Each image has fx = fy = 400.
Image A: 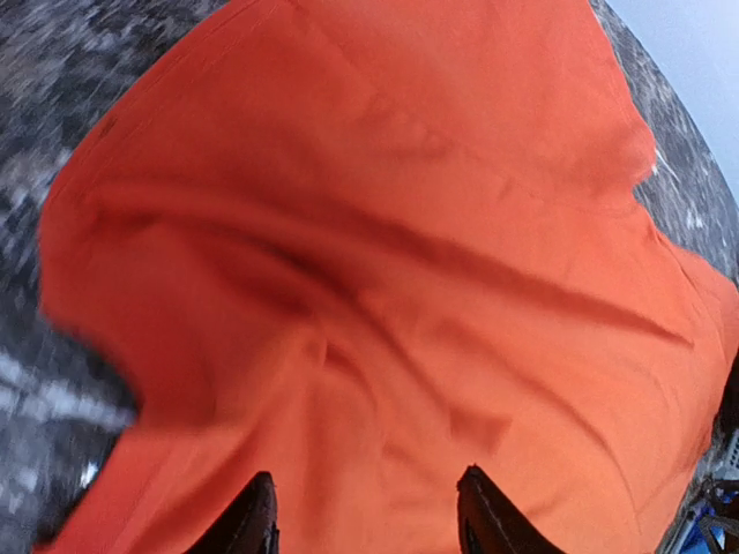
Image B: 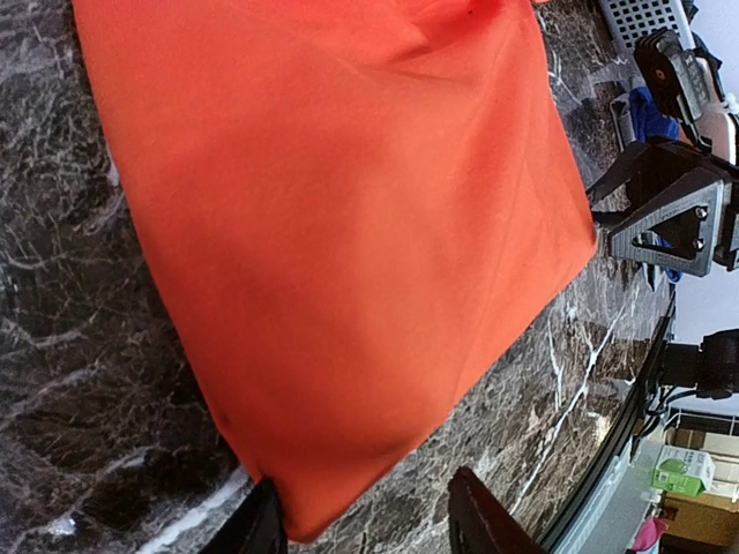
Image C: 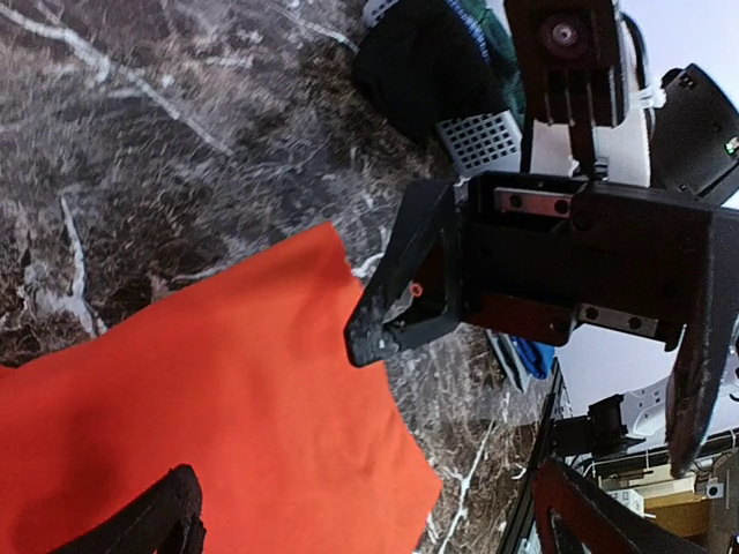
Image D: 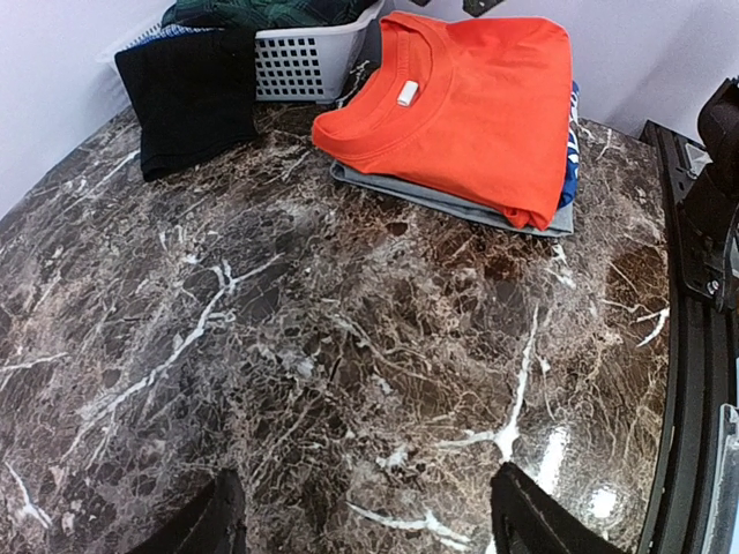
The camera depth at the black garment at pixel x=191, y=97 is 386 millimetres.
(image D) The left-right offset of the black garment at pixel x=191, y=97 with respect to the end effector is 194 millimetres to the left.
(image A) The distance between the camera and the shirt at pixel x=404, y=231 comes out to 142 millimetres.
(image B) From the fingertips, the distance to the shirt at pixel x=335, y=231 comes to 65 millimetres.
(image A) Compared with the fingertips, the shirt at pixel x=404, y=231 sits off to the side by 13 millimetres to the right.
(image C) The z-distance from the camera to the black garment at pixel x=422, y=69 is 407 millimetres.
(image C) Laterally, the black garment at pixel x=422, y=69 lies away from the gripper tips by 67 millimetres to the right.
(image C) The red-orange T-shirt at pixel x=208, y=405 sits 79 millimetres from the gripper's fingertips.
